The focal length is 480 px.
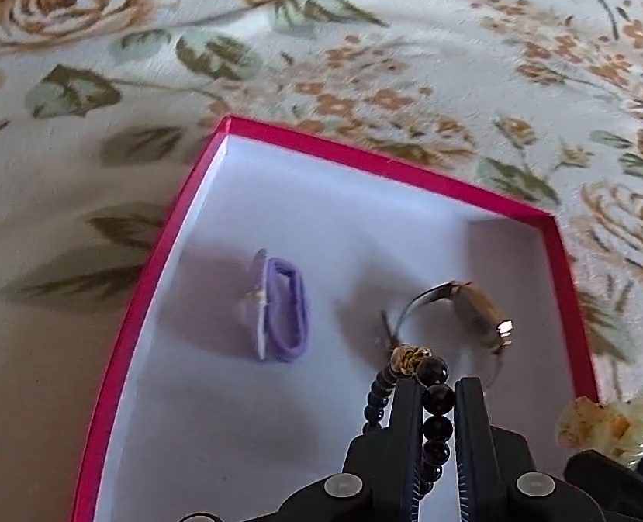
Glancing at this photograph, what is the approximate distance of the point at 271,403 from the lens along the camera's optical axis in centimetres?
19.3

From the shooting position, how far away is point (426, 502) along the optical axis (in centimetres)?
17.8

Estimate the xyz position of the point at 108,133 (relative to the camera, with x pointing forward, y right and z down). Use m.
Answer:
(0.280, -0.141, -0.080)

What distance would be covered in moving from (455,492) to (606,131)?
1.226 ft

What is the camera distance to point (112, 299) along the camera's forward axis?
0.204 meters

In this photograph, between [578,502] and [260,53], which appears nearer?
[578,502]

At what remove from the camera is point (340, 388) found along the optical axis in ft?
0.670

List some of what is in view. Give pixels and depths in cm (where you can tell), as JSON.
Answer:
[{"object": "metal bangle", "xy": [468, 314]}, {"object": "purple hair tie", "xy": [279, 304]}, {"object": "pink-rimmed box", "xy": [175, 236], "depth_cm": 21.3}]

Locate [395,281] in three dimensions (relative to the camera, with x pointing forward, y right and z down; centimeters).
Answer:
(24.6, 3.8, 1.1)

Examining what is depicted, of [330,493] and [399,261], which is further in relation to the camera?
[399,261]

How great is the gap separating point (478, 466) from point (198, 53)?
35.1 cm

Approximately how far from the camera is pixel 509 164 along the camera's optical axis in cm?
32.4

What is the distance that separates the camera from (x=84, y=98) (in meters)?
0.301

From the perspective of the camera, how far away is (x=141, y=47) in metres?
0.323

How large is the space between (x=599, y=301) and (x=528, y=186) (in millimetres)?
98

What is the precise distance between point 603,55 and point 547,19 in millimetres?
88

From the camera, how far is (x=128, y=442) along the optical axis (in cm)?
16.9
